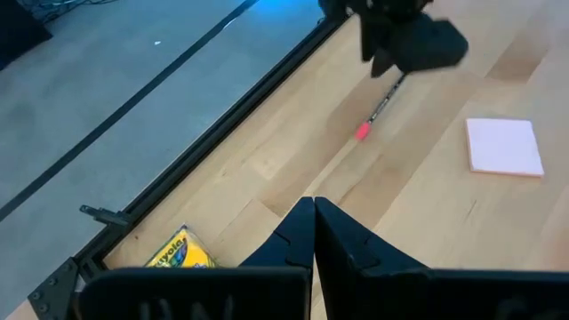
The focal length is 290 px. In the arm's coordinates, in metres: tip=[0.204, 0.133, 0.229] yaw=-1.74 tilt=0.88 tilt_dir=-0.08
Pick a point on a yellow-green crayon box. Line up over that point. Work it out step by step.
Yellow-green crayon box: at (182, 253)
Going straight down, the gripper lands at: (321, 288)
Offset right in the image ≈ -0.155 m
Offset up in the image ≈ 0.036 m
Image right, in the arm's axes = (cos(yaw), sin(yaw)) = (cos(-1.74), sin(-1.74)) = (-0.168, -0.986)
Image up, in the arm's axes = (-sin(yaw), cos(yaw)) = (0.986, -0.168)
Move = offset right · image right + offset up · image up = -0.155 · (-0.168, -0.986) + 0.036 · (0.986, -0.168) = (0.062, 0.147) m
Goal = tip + move = (0.204, 0.133) + (0.062, 0.147) = (0.266, 0.280) m
Distance to move = √(0.062² + 0.147²) = 0.160 m
Lined up already (within 0.02 m)? 0.160 ≥ 0.02, so no
